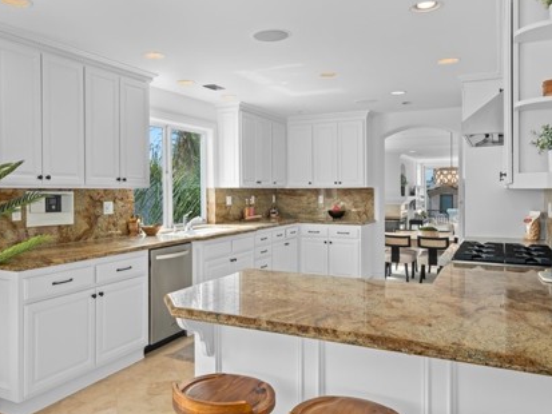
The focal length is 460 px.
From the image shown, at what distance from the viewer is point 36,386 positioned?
8.82ft

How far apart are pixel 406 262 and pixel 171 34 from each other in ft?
16.6

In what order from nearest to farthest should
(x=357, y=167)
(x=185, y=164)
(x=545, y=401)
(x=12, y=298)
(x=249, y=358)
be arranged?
1. (x=545, y=401)
2. (x=249, y=358)
3. (x=12, y=298)
4. (x=185, y=164)
5. (x=357, y=167)

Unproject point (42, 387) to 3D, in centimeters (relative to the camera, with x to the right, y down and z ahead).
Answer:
(-143, 110, 272)

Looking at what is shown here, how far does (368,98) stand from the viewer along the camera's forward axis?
5388 millimetres

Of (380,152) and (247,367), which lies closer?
(247,367)

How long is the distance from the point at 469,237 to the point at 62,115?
158 inches

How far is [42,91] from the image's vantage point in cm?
308

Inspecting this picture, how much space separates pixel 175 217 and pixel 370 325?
3.94 meters

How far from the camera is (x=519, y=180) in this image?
74.9 inches

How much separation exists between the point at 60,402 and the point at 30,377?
1.14ft

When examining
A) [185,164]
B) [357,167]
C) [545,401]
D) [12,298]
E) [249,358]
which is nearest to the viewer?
[545,401]

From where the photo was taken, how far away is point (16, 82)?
2.90 metres

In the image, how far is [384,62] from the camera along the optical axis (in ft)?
12.7

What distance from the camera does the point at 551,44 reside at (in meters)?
1.82

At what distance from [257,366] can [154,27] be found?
7.16 feet

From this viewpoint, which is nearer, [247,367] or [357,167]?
[247,367]

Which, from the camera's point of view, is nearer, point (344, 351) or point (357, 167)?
point (344, 351)

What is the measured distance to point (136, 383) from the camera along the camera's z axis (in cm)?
320

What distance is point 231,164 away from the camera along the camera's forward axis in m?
5.71

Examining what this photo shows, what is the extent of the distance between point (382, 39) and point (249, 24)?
999 millimetres

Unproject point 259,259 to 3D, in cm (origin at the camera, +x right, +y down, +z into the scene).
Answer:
(-20, 61, 535)

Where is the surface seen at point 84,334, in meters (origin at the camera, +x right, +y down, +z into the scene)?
(-1.29, 0.86, 3.03)
